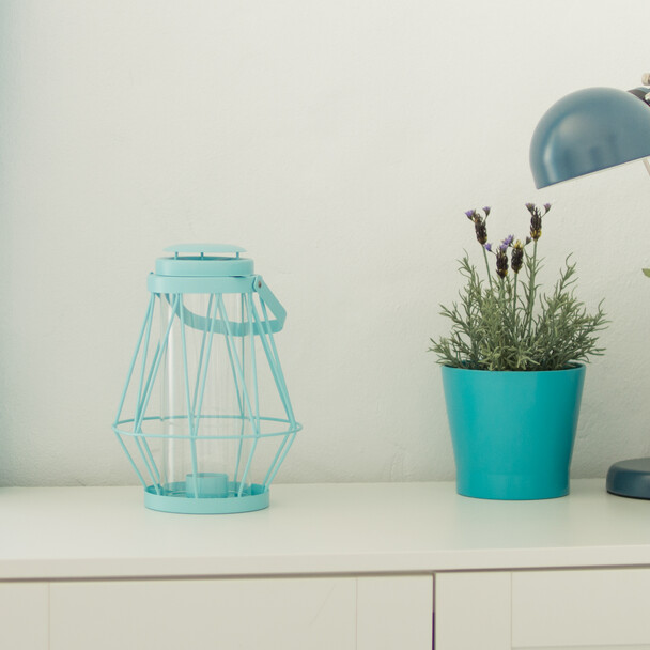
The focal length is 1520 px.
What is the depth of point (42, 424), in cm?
160.7
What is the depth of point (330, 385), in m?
1.634
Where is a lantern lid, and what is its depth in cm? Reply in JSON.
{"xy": [204, 261], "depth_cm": 147.4}
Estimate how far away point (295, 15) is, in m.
1.614
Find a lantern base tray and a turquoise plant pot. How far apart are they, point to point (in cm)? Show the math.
Lantern base tray: pixel (204, 503), depth: about 146.3 cm
Turquoise plant pot: pixel (513, 430), depth: about 150.8 cm
Gap in the image plane: about 31.1 cm
Depth gap = 150.8 - 146.3 = 4.5 cm
Straight-line distance = sqrt(gap in the image plane^2 + depth gap^2) = sqrt(31.1^2 + 4.5^2) = 31.4 cm
